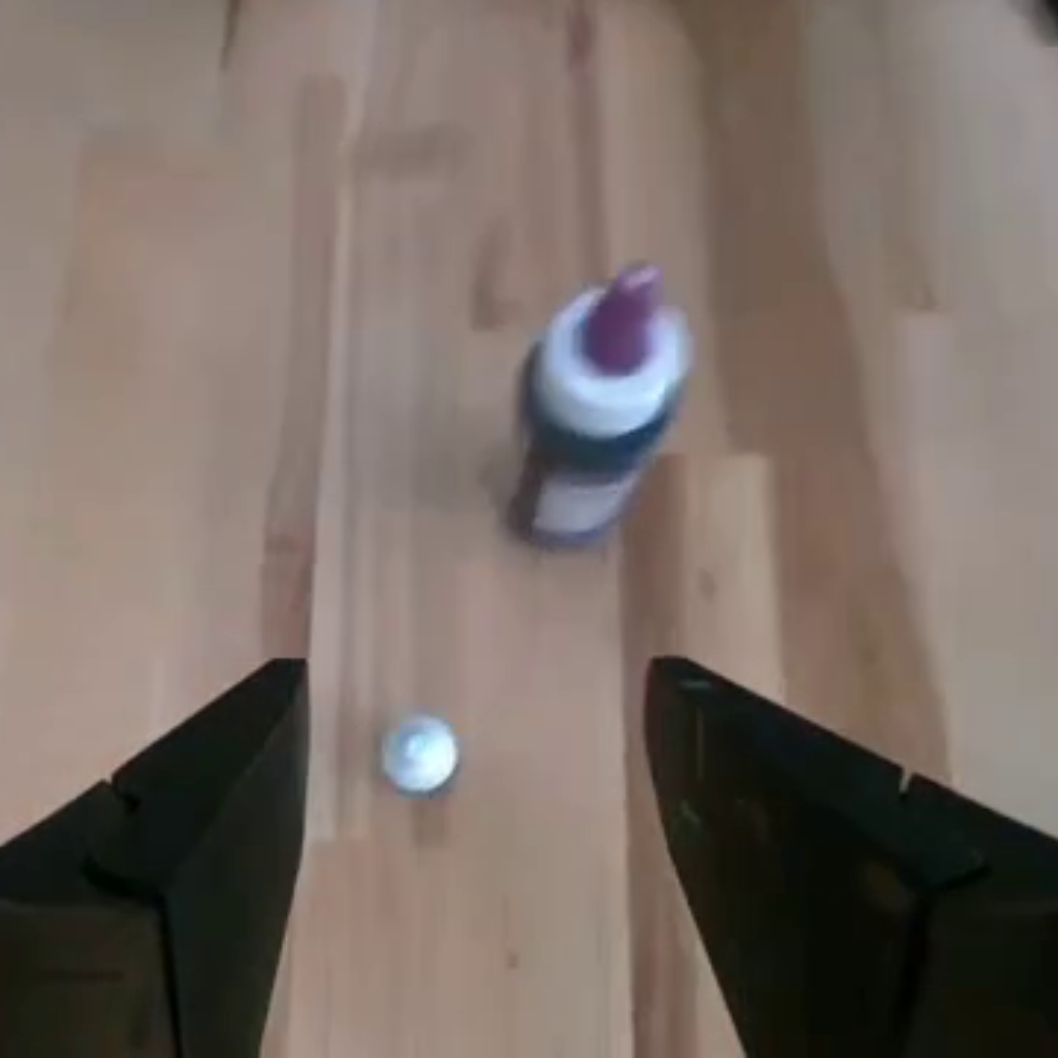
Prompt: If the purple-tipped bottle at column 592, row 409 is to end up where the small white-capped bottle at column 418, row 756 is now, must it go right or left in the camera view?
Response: left

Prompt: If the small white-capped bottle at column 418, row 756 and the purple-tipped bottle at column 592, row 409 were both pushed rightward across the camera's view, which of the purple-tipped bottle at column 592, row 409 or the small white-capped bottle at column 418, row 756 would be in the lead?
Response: the purple-tipped bottle

